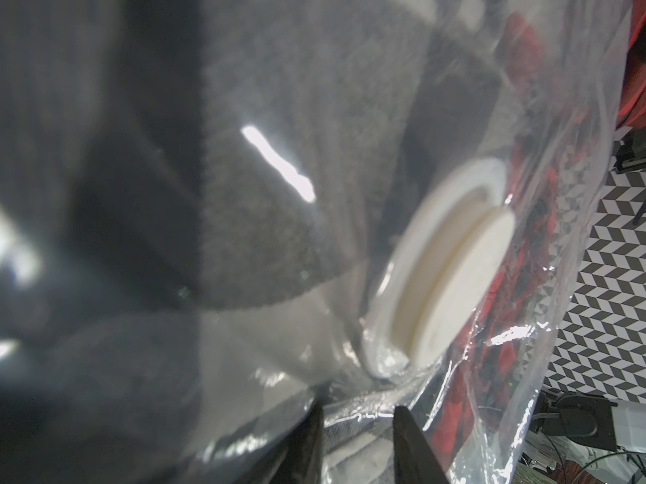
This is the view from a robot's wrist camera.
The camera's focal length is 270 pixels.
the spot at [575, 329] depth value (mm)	622
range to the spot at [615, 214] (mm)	516
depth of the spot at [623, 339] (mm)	563
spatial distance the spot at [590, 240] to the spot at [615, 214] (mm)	63
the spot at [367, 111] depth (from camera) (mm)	57
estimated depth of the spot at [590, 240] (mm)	556
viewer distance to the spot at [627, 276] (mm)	530
